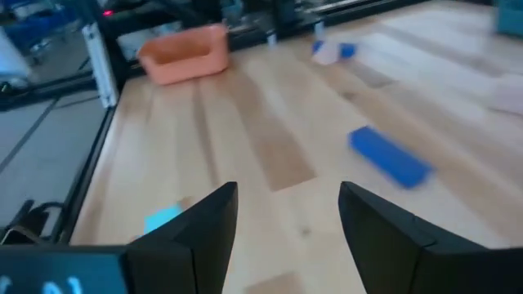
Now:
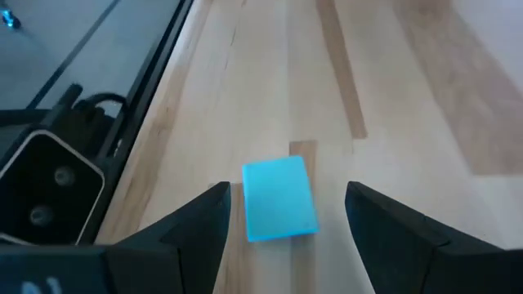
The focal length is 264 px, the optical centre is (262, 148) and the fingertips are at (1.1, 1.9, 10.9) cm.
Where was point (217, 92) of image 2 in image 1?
[133, 180]
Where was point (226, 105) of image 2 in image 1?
[139, 187]
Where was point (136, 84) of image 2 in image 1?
[72, 190]
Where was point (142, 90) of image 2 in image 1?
[77, 192]
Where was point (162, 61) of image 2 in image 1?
[91, 167]
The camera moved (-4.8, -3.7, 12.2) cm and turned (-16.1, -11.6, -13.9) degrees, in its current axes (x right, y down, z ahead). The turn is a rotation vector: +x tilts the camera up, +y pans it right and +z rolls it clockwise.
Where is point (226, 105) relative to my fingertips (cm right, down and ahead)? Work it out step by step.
In image 1: (139, 187)
Lens distortion: small
With the camera's turn undone = (139, 187) rotated by (16.1, 11.6, 13.9) degrees = (201, 90)
Parallax in x = 201 − 226 = -25 px
Pixels from centre = 201 − 262 = -61 px
Depth = (focal length × move right − pixels from centre × move ahead) ÷ parallax = (264 × (-4.8) − (-61) × 12.2) ÷ (-25) = (-1267.2 − (-744.2)) ÷ (-25) = -523 ÷ (-25) = 20.9 cm
Right of the camera = (x − centre x) × depth ÷ focal length = (226 − 262) × 20.9 ÷ 264 = -2.9 cm
Down from the camera = (y − centre y) × depth ÷ focal length = (105 − 148) × 20.9 ÷ 264 = -3.4 cm
From the fingertips = (right, down, depth) − fingertips = (-2.9, -3.4, 20.9) − (1.1, 1.9, 10.9) = (-4.0, -5.3, 10.0) cm
Between the fingers? no
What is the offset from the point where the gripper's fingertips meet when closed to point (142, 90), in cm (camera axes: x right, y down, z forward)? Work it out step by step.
In image 1: (77, 192)
Lens distortion: small
With the camera's turn undone = (77, 192) rotated by (16.1, 11.6, 13.9) degrees = (149, 82)
Parallax in y = 82 − 90 = -8 px, too small to triangulate
Estimated depth ≈ 22.7 cm
Right of the camera = (x − centre x) × depth ÷ focal length = (142 − 262) × 22.7 ÷ 264 = -10.3 cm
Down from the camera = (y − centre y) × depth ÷ focal length = (90 − 148) × 22.7 ÷ 264 = -5.0 cm
From the fingertips = (right, down, depth) − fingertips = (-10.3, -5.0, 22.7) − (1.1, 1.9, 10.9) = (-11.4, -6.9, 11.8) cm
Between the fingers? no
